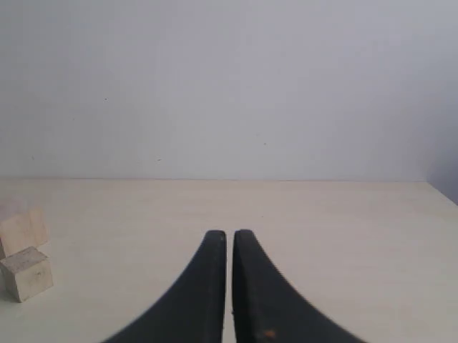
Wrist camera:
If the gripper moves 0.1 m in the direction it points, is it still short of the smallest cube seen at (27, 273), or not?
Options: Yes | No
Yes
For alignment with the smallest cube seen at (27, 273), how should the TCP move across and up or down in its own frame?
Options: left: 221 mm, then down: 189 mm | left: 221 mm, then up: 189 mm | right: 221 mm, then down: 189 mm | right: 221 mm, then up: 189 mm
left: 221 mm, then down: 189 mm
